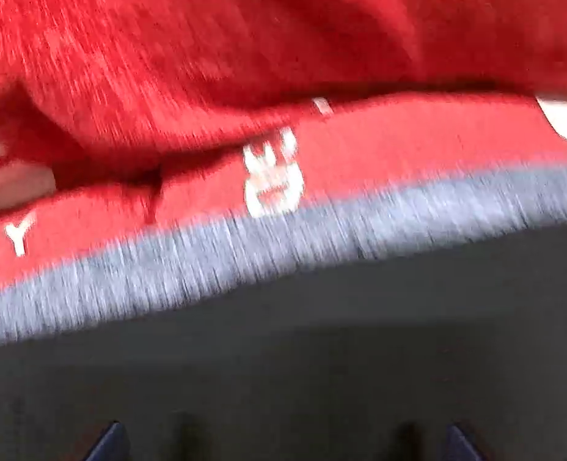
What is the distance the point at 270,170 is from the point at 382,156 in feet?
0.219

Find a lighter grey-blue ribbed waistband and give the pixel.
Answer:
(280, 250)

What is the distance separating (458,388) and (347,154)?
143 millimetres

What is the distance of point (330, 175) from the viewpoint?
0.710ft

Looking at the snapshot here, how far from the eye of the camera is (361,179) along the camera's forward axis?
0.214 m

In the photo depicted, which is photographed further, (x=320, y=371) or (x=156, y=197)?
(x=156, y=197)

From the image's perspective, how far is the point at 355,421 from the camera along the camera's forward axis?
0.148m

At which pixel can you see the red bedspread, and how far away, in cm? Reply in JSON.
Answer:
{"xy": [372, 152], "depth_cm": 22.1}

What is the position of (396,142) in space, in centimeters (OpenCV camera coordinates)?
(6.9, -5.7, 22.3)

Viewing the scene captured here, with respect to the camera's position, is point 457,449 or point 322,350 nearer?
point 457,449

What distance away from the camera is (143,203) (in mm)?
222

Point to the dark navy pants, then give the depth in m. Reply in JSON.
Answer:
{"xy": [311, 359], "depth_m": 0.162}

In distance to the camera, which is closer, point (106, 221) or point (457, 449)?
point (457, 449)

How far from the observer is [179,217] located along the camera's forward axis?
0.215 m

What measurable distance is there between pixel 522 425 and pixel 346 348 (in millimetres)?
97

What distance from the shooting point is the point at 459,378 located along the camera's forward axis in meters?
0.150

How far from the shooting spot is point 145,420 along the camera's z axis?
6.29 inches

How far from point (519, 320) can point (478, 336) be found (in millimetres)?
27

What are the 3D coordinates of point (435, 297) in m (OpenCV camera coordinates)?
(0.074, 0.030, 0.171)

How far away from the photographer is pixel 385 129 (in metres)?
0.226
